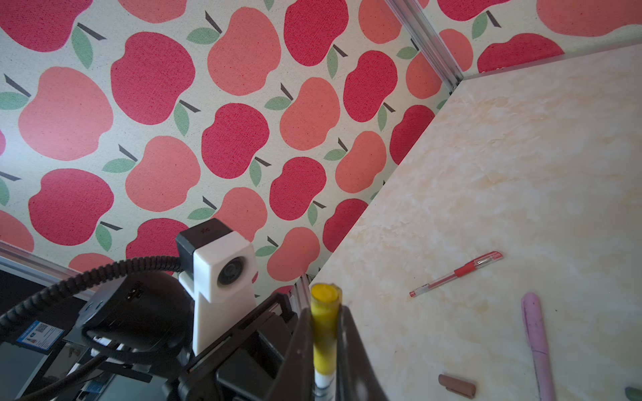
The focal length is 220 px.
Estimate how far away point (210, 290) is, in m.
0.135
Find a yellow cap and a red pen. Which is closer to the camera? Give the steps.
Yellow cap: pixel (326, 293), depth: about 8.8 cm
Red pen: pixel (493, 256), depth: about 32.5 cm
Depths: 8.8 < 32.5
Answer: yellow cap
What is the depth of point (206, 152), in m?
0.562
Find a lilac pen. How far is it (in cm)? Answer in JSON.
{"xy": [531, 309], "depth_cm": 25.9}
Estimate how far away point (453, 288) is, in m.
0.348
